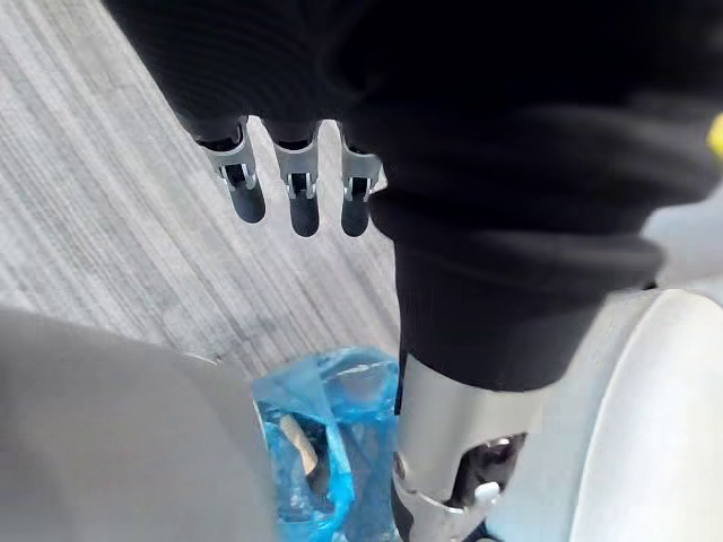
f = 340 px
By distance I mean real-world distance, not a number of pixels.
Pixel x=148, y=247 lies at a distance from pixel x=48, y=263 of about 4.7 inches.
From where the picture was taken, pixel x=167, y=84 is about 3.0 inches away.
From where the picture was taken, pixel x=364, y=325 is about 26.2 inches away.
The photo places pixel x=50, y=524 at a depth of 5.7 inches.
